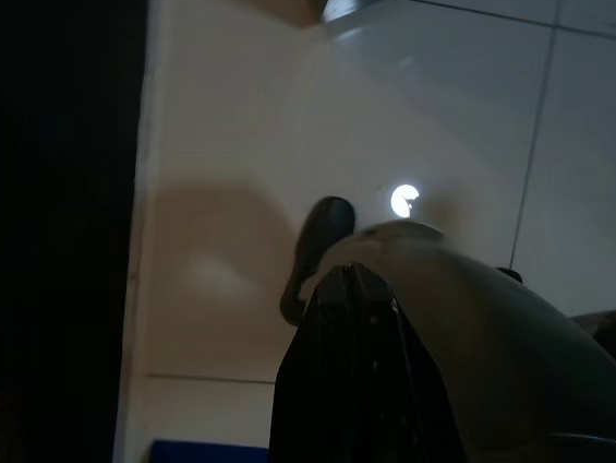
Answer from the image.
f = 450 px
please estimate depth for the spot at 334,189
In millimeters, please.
643 millimeters
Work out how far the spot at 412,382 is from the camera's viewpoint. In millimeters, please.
72 millimeters
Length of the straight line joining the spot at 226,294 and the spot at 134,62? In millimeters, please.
337 millimeters
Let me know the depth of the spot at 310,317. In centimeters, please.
9.0 centimeters
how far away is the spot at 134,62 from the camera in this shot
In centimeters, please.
60.1 centimeters
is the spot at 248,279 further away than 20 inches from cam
yes
